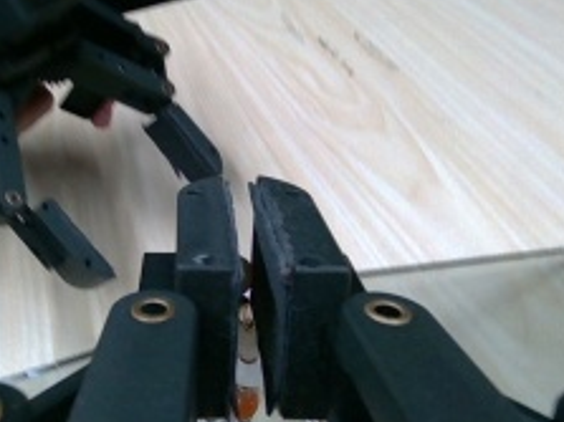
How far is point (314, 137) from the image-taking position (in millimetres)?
312

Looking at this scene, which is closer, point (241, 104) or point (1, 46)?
point (1, 46)

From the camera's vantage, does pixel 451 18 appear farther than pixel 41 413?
Yes

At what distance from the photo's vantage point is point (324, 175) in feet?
0.957

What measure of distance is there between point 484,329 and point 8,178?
0.189 m

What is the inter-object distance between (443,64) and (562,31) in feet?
0.275

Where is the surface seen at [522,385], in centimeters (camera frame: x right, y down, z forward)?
(8.4, 6.2, 21.7)

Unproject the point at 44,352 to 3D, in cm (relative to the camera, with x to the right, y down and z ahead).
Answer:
(-9.9, 6.0, 22.0)

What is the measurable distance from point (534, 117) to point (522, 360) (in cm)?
15.1

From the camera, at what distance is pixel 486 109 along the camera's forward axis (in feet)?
1.068

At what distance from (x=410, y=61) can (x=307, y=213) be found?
0.297 meters

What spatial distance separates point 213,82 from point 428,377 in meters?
0.314

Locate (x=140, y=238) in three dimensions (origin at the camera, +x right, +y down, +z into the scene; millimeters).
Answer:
(-69, 14, 262)

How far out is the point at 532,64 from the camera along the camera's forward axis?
1.165 ft

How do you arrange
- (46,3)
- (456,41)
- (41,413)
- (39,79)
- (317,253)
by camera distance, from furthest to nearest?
(456,41) > (39,79) > (46,3) > (317,253) > (41,413)

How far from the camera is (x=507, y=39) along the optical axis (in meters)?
0.376

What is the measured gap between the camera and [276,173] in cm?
29.3

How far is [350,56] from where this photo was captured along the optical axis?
1.202 feet

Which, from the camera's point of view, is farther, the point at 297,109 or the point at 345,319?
the point at 297,109

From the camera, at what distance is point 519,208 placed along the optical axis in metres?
0.274

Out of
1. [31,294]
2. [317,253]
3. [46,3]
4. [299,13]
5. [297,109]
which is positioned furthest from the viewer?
[299,13]

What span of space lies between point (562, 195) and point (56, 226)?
22.8cm

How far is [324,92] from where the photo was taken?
34.1 centimetres
